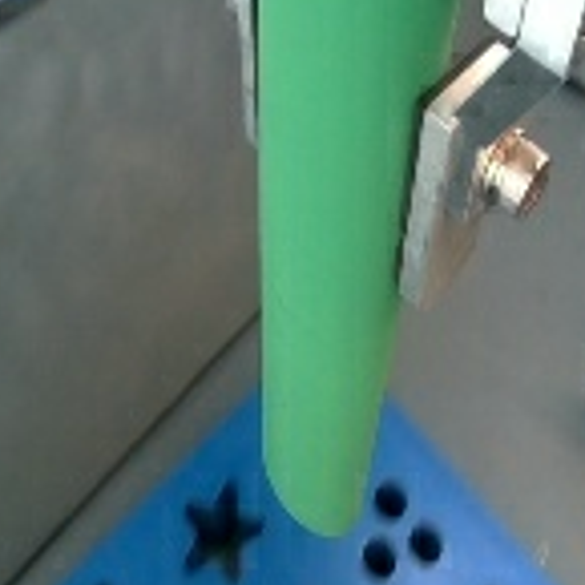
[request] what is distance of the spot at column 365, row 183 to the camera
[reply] roughly 13.2 centimeters
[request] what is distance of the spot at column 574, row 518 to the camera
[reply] roughly 39.8 centimeters
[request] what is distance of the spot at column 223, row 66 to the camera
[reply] roughly 46.2 centimeters
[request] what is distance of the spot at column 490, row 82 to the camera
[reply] roughly 10.9 centimeters
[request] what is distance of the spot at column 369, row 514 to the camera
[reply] roughly 35.1 centimeters
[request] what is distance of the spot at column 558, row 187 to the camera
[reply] roughly 54.0 centimeters
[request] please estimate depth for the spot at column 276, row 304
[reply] roughly 16.3 centimeters
